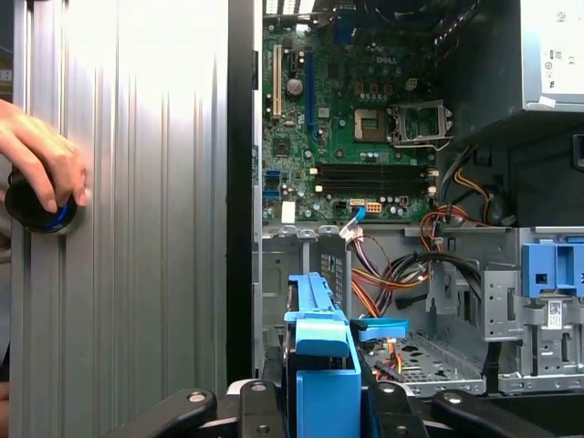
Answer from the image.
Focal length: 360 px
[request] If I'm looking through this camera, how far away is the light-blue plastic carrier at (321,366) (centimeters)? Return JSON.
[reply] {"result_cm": 12.3}
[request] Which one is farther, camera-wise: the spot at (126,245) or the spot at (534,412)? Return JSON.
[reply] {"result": "spot at (126,245)"}
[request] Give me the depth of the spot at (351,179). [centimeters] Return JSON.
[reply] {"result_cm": 43.9}
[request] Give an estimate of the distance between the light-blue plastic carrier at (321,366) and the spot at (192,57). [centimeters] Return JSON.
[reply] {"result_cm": 43.5}
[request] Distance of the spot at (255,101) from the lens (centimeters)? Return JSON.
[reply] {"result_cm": 28.3}
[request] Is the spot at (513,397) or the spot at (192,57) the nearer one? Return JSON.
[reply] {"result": "spot at (513,397)"}
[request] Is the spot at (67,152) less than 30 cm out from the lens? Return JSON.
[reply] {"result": false}
